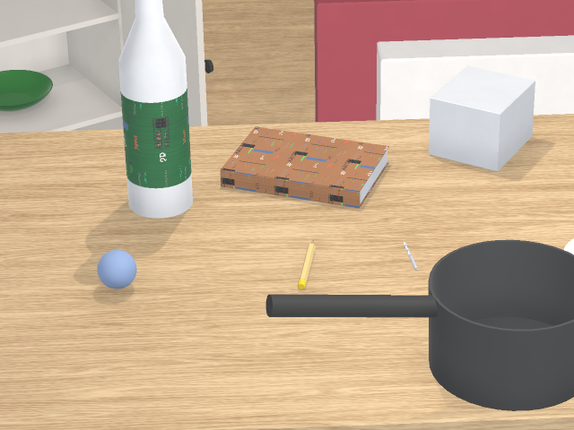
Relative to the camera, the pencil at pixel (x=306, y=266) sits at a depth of 1.93 m.
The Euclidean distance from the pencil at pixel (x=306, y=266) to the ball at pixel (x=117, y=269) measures 0.21 m.
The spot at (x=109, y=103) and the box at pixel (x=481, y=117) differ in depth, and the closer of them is the box at pixel (x=481, y=117).
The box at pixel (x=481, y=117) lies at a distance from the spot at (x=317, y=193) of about 0.22 m.
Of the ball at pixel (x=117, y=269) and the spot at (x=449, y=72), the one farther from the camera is the spot at (x=449, y=72).
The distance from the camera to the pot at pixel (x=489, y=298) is 1.83 m.
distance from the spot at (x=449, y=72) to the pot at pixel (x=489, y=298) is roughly 1.66 m
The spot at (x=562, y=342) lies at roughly 1.68 m from the camera.
